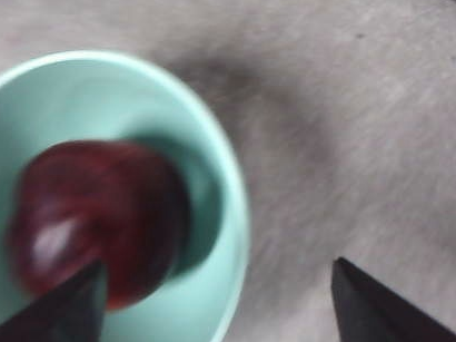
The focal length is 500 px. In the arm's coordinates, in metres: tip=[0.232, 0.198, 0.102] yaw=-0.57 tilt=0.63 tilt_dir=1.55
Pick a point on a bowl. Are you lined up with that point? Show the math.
Bowl: pixel (56, 98)
Going straight down, the gripper lands at: (285, 261)
Gap right in the image ≈ -0.079 m
Gap up in the image ≈ 0.060 m
Image right, in the arm's axes = (cos(yaw), sin(yaw)) = (cos(-0.57), sin(-0.57)) = (0.842, -0.540)
Image up, in the arm's axes = (-sin(yaw), cos(yaw)) = (0.540, 0.842)
Move = gap right × image right + gap up × image up = -0.079 × (0.842, -0.540) + 0.060 × (0.540, 0.842) = (-0.034, 0.093) m
Goal = tip + move = (0.232, 0.198) + (-0.034, 0.093) = (0.198, 0.291) m
Distance to move = √((-0.034)² + 0.093²) = 0.099 m
Lined up (within 0.02 m)? 0.099 ≥ 0.02, so no
